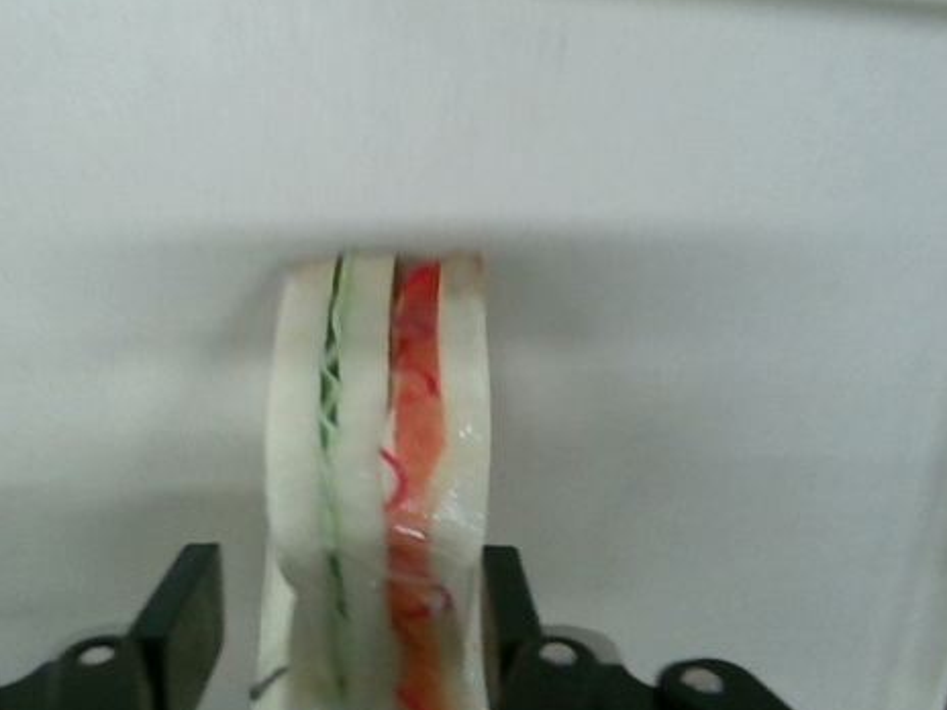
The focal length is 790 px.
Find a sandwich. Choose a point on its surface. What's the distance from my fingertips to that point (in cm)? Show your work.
Where the fingertips would meet: pixel (355, 580), depth ≈ 16.3 cm
Sandwich: pixel (347, 598), depth ≈ 15.9 cm
Forward = object depth − fingertip depth = 15.9 − 16.3 = -0.4 cm
Right of the fingertips ≈ -0.1 cm
Down from the fingertips ≈ 0.2 cm
Straight-line distance = √(forward² + right² + down²) = √((-0.4)² + (-0.1)² + 0.2²) = 0.5 cm
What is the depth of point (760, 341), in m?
0.22
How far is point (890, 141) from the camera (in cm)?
21.2
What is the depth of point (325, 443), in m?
0.16
